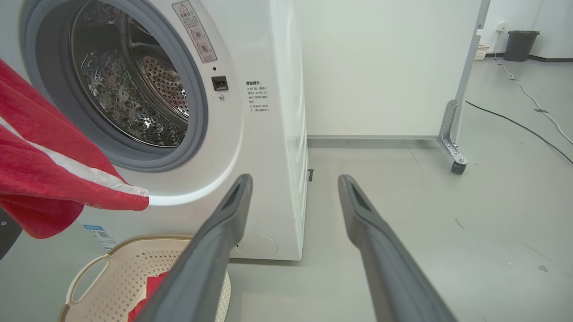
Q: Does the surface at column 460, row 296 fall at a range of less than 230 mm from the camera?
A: No
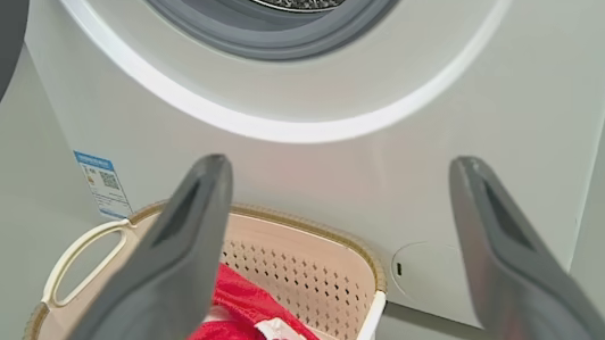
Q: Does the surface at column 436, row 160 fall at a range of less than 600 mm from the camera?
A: Yes
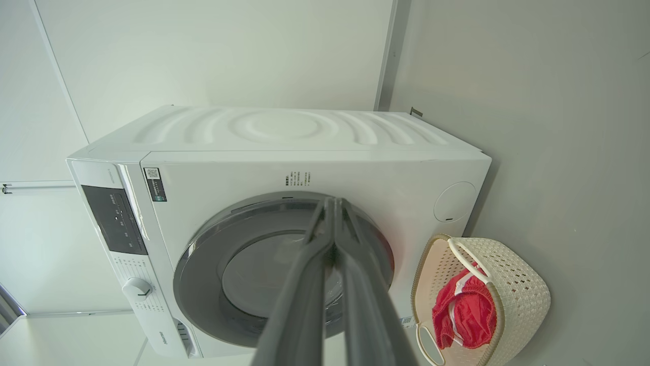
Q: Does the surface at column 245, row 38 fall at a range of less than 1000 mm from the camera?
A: Yes
